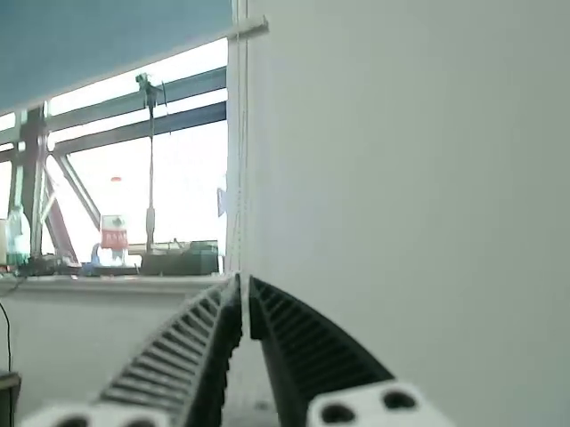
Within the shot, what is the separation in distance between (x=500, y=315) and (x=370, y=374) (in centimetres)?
59.3

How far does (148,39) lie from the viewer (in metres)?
1.09

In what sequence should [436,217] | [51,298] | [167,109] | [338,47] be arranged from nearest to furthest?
[436,217] → [338,47] → [51,298] → [167,109]

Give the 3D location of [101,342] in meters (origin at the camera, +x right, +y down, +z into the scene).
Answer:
(-0.390, 0.278, 0.870)

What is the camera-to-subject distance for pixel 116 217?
3.595 ft

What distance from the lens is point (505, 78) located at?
640mm

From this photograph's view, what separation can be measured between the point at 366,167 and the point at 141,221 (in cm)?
63.4

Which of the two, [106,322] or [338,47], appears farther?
[106,322]

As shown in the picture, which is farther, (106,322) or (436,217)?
(106,322)

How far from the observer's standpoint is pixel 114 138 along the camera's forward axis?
3.810 ft

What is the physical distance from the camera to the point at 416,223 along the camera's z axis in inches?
26.07

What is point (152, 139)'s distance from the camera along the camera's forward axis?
1.09m

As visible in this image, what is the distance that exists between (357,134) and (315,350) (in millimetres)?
681

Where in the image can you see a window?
[134, 178]

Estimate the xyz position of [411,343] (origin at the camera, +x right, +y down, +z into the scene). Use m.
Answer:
(0.200, 0.203, 0.630)

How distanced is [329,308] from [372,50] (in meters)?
0.48

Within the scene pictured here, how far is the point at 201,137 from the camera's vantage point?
3.351 feet

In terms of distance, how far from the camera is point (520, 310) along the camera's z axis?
0.57 m
